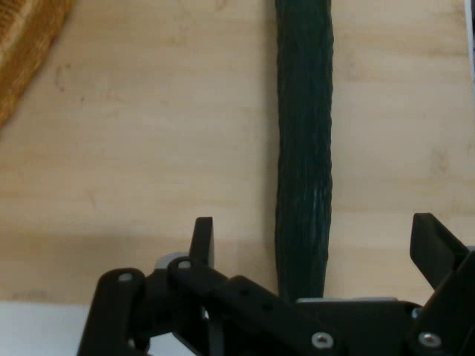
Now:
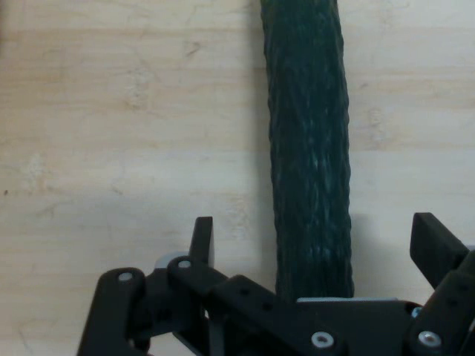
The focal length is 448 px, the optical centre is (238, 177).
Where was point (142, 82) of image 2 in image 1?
[184, 26]
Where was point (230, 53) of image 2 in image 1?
[249, 9]
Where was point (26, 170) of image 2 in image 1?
[98, 84]
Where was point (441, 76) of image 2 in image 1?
[401, 32]
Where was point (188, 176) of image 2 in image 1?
[216, 93]
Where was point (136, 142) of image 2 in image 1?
[179, 68]
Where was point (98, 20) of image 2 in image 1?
out of view
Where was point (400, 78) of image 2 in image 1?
[372, 32]
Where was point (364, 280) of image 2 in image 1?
[339, 169]
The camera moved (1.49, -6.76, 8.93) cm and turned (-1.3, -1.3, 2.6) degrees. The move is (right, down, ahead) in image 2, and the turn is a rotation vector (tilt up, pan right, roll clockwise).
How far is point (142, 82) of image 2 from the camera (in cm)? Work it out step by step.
Same point in image 1: (184, 26)
Lens distortion: small
With the camera's turn undone = (184, 26) rotated by (1.3, 1.3, -2.6) degrees = (187, 17)
Disparity in y = 17 - 82 = -65 px
Pixels from centre = 17 - 177 = -160 px
Depth = (focal length * move down - pixels from centre * move ahead) / disparity = (448 * (-6.76) - (-160) * 8.93) / (-65) = (-3028.48 - (-1428.8)) / (-65) = -1599.68 / (-65) = 24.6 cm
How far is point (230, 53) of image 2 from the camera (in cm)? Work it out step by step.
Same point in image 1: (249, 9)
Lens distortion: small
With the camera's turn undone = (249, 9) rotated by (1.3, 1.3, -2.6) degrees = (251, -3)
Disparity in y = -3 - 53 = -56 px
Pixels from centre = -3 - 177 = -180 px
Depth = (focal length * move down - pixels from centre * move ahead) / disparity = (448 * (-6.76) - (-180) * 8.93) / (-56) = (-3028.48 - (-1607.4)) / (-56) = -1421.08 / (-56) = 25.4 cm
